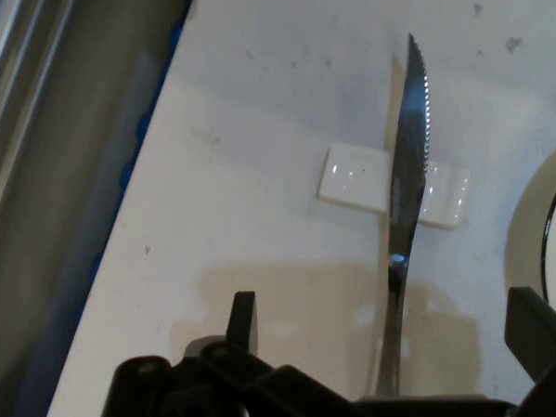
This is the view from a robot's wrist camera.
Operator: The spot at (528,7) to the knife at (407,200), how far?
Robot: 12.0 cm.
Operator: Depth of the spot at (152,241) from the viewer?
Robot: 33.7 cm.
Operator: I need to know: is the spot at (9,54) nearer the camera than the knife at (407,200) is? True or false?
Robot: False.
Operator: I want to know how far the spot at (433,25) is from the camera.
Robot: 30.7 cm.
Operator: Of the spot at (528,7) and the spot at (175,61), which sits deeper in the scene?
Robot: The spot at (175,61).
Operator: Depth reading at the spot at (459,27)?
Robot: 30.4 cm.
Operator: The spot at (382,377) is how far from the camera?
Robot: 29.8 cm.
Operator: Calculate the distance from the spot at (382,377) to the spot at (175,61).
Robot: 21.9 cm.
